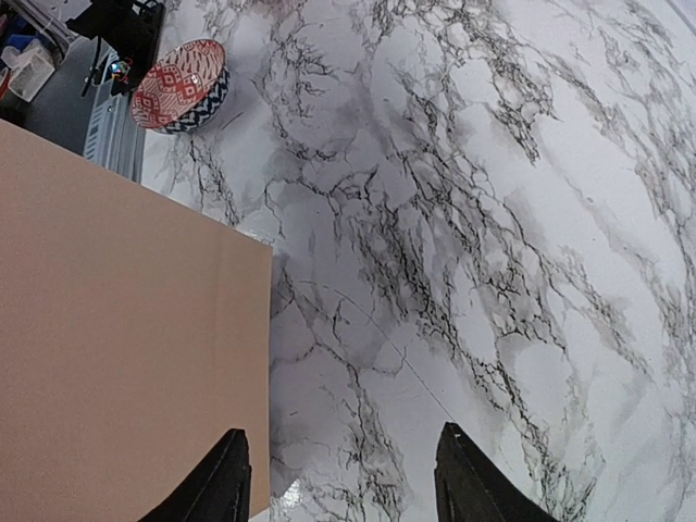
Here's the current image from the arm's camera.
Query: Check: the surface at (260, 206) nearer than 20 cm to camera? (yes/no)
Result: no
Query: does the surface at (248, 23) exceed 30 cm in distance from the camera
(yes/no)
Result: yes
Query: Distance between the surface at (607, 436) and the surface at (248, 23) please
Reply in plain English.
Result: The actual distance between the surface at (607, 436) and the surface at (248, 23) is close to 57.3 cm.
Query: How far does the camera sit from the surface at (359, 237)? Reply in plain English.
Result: From the lens, the surface at (359, 237) is about 29.6 cm away.
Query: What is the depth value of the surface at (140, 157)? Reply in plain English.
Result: The depth of the surface at (140, 157) is 39.0 cm.
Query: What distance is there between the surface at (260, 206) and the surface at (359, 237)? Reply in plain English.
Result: The surface at (260, 206) and the surface at (359, 237) sit about 9.6 cm from each other.
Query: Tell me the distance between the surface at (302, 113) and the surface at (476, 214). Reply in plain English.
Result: The direct distance between the surface at (302, 113) and the surface at (476, 214) works out to 18.8 cm.
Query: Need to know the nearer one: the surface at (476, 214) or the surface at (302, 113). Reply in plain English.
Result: Between the surface at (476, 214) and the surface at (302, 113), the lens is nearest to the surface at (476, 214).
